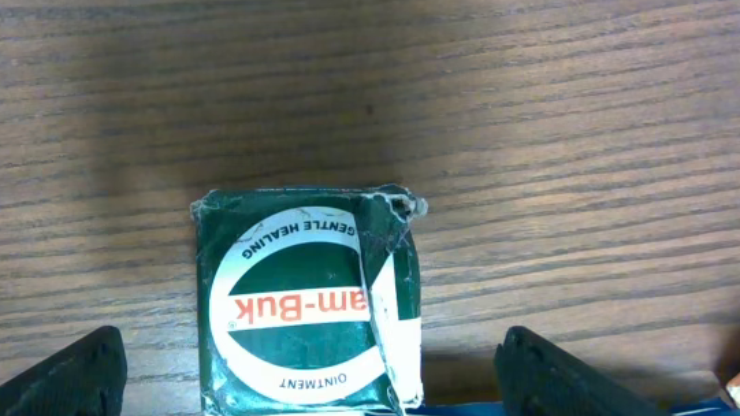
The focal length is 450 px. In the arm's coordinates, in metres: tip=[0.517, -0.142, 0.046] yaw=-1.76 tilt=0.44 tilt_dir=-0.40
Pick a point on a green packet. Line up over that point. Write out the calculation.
Green packet: pixel (309, 273)
Going straight down, the gripper lands at: (295, 320)
Gap right in the picture ≈ 0.004 m
Gap up in the picture ≈ 0.013 m
Picture right, in the arm's axes = (cos(yaw), sin(yaw)) = (cos(-1.76), sin(-1.76)) = (-0.188, -0.982)
Picture up, in the arm's axes = (-sin(yaw), cos(yaw)) = (0.982, -0.188)
Move = gap right × picture right + gap up × picture up = 0.004 × (-0.188, -0.982) + 0.013 × (0.982, -0.188) = (0.012, -0.006) m
Target = tip + move = (0.517, -0.142) + (0.012, -0.006) = (0.529, -0.148) m
Length of the move = √(0.012² + (-0.006)²) = 0.013 m
Lined up to begin with (within 0.02 m)? 0.013 < 0.02, so yes
